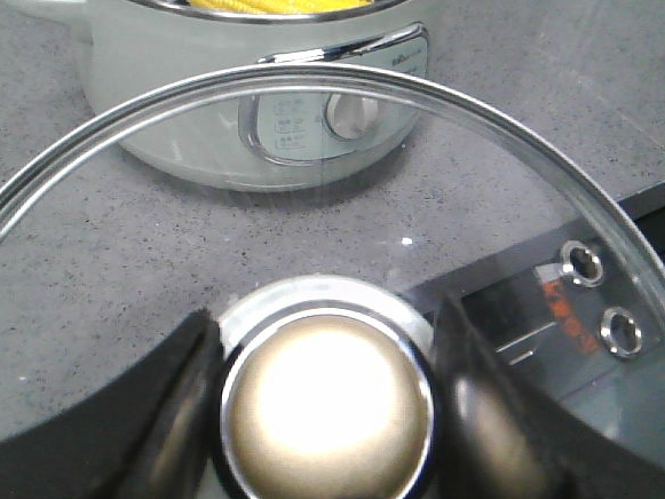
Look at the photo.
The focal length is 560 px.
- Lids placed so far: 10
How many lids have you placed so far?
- You told me that I have placed 10 lids so far.
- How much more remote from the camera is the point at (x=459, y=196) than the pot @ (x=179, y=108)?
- about 23.4cm
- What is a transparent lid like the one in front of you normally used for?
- It is used to cover a pot or pan while cooking.
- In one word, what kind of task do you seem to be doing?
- Cooking
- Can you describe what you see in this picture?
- A clear lid with a round, pale-topped knob is held between dark gripper fingers over a speckled grey counter, with a pale electric pot holding something yellow behind it and a dark panel with two metal-rimmed knobs to the right.
